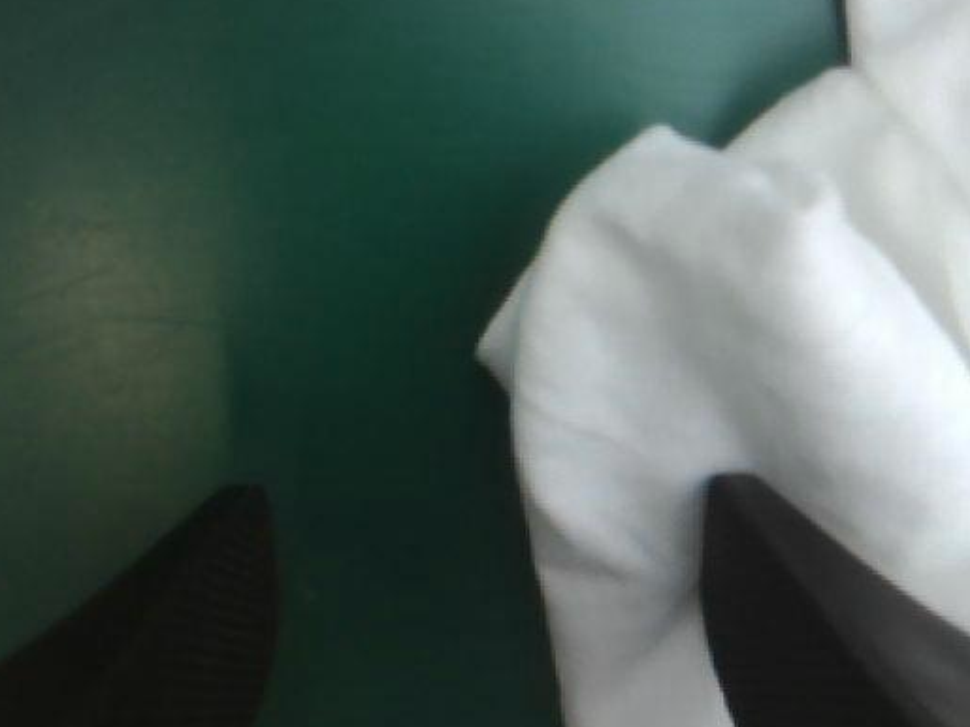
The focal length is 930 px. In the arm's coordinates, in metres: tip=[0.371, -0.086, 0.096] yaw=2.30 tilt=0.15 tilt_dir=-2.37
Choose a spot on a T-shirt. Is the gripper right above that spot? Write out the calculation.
T-shirt: at (792, 330)
Where the gripper would land: (493, 503)
Offset right in the image ≈ 0.035 m
Offset up in the image ≈ 0.029 m
Image right, in the arm's axes = (cos(yaw), sin(yaw)) = (cos(2.30), sin(2.30)) = (-0.666, 0.746)
Image up, in the arm's axes = (-sin(yaw), cos(yaw)) = (-0.746, -0.666)
Move = offset right × image right + offset up × image up = 0.035 × (-0.666, 0.746) + 0.029 × (-0.746, -0.666) = (-0.045, 0.007) m
New position = tip + move = (0.371, -0.086) + (-0.045, 0.007) = (0.326, -0.079) m
Length of the move = √((-0.045)² + 0.007²) = 0.046 m
Lined up (within 0.02 m)? 0.046 ≥ 0.02, so no
